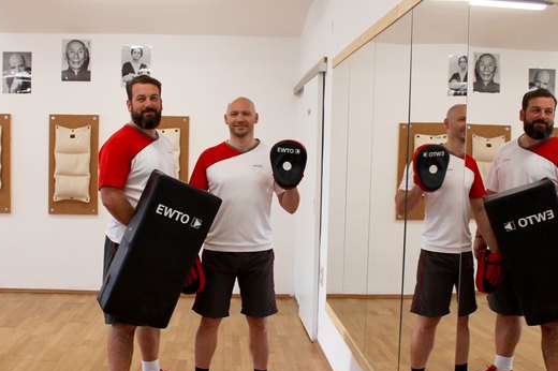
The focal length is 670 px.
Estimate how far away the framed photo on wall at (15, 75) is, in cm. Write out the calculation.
Edge pixels: (17, 51), (17, 94)
Real span ≈ 38.7 cm
Apparent span = 94 - 51 = 43 px
Distance = focal length × real span / apparent span = 670 × 38.7 / 43 = 603.0 cm
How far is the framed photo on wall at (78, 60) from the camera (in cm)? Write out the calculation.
Edge pixels: (76, 39), (76, 81)
Real span ≈ 39.2 cm
Apparent span = 81 - 39 = 42 px
Distance = focal length × real span / apparent span = 670 × 39.2 / 42 = 625.3 cm
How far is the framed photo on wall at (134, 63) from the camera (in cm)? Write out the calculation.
Edge pixels: (125, 46), (125, 85)
Real span ≈ 35.8 cm
Apparent span = 85 - 46 = 39 px
Distance = focal length × real span / apparent span = 670 × 35.8 / 39 = 615.0 cm
